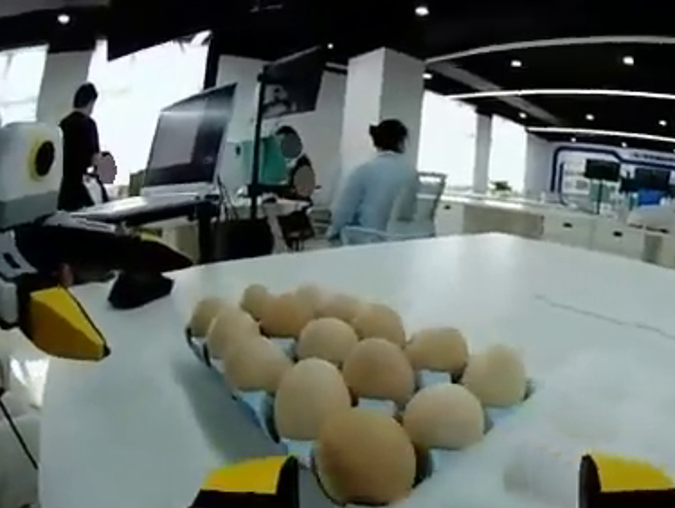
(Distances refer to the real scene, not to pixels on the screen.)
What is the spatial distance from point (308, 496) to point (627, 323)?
1.355ft

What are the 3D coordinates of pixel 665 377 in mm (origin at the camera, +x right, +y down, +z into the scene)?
(261, 100, 212)

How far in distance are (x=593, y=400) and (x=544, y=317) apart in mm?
213

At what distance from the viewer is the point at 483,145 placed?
17.568ft

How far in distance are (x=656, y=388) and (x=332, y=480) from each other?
0.832 feet

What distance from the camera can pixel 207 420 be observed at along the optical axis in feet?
0.79

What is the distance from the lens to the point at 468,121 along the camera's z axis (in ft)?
17.81

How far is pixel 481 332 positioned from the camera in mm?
381

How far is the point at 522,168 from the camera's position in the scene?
16.898 ft

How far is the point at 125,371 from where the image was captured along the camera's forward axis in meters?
0.32

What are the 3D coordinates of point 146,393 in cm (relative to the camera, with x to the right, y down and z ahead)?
(-17.0, 11.0, 28.1)

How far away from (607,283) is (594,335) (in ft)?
1.07

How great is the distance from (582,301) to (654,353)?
0.21m

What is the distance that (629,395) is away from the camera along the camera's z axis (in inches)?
7.98

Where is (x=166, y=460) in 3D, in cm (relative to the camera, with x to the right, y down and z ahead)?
(-11.3, 11.8, 19.1)

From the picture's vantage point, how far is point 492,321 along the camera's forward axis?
0.42 meters

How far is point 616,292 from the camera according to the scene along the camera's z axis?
499 mm

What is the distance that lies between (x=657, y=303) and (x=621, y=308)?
8.6 cm
